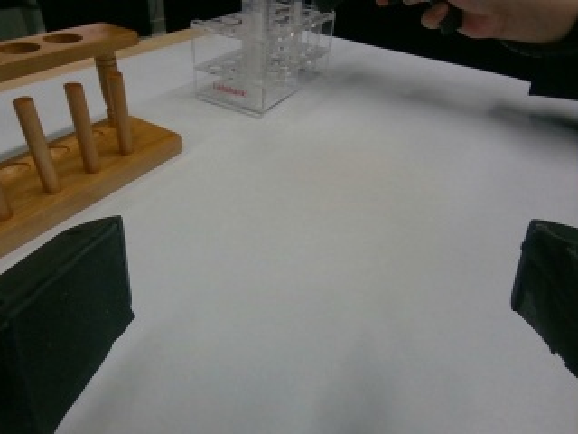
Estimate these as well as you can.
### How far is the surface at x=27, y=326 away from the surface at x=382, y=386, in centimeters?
15.3 cm

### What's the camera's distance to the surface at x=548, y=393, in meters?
0.178 m

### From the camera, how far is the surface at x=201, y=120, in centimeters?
36.4 cm

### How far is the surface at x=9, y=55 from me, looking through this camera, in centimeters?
21.7 cm

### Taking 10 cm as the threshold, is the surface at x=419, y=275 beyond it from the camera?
Yep

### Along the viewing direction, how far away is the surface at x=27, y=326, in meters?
0.059 m

